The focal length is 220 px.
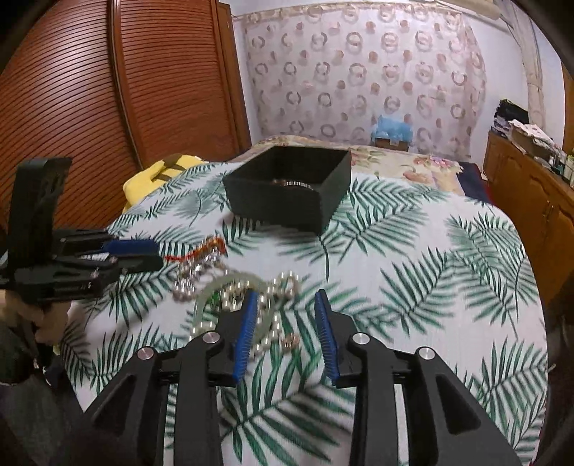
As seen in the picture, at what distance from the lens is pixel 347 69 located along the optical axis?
1.47 metres

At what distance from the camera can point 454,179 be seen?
2.901ft

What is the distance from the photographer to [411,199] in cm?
27.1

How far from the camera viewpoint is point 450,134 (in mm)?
1389

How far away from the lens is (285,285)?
0.604ft

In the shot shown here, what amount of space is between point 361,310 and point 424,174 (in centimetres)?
109.9

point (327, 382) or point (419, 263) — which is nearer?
point (327, 382)

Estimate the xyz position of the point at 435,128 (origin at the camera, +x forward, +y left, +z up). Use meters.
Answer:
(1.437, -1.333, 1.012)

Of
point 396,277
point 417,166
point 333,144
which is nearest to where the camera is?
point 396,277

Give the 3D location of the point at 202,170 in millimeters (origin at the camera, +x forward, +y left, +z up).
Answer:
(457, 187, 161)

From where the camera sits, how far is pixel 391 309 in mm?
160

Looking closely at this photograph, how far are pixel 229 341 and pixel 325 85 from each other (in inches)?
86.44

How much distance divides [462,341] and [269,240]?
217 millimetres

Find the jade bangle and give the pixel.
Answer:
(212, 287)

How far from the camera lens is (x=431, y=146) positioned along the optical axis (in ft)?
5.11

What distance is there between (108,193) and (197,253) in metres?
0.84

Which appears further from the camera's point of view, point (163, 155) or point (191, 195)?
point (163, 155)

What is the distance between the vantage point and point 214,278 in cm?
21.1
